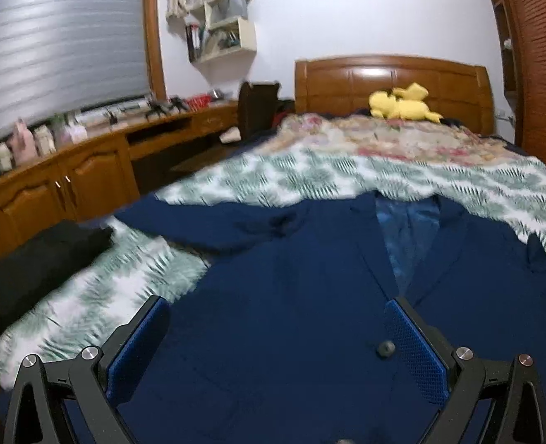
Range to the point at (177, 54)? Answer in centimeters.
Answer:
167.4 centimeters
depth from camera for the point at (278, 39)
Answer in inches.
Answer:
66.2 inches
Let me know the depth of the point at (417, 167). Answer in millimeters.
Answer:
715 millimeters
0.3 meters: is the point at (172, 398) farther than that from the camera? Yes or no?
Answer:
no
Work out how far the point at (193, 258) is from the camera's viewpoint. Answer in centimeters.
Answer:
40.0 centimeters
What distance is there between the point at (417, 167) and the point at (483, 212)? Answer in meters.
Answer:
0.351 meters
